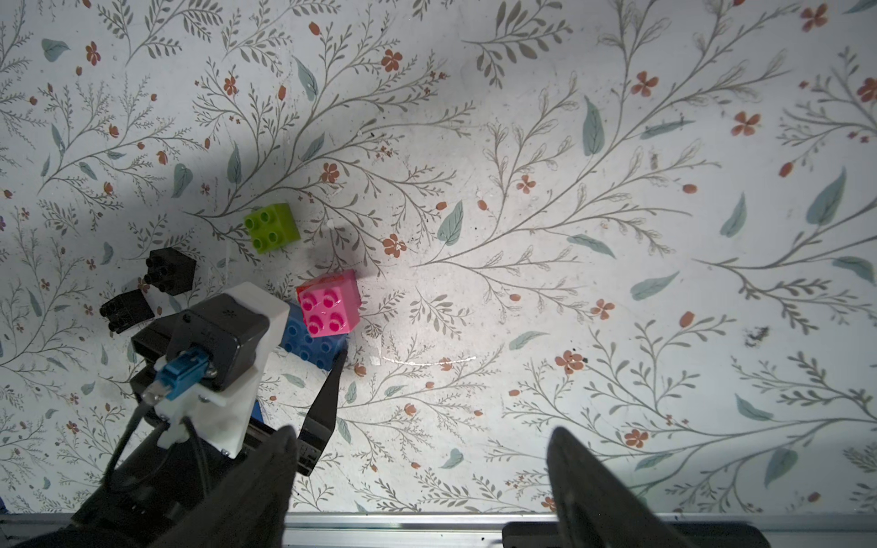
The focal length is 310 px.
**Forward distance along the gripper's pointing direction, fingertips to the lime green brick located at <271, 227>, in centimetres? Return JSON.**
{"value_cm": 17.6}

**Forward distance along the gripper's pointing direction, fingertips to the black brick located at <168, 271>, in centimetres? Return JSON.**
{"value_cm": 18.6}

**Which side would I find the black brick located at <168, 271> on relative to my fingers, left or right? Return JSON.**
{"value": "left"}

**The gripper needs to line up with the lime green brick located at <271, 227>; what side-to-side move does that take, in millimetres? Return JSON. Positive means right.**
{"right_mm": -129}

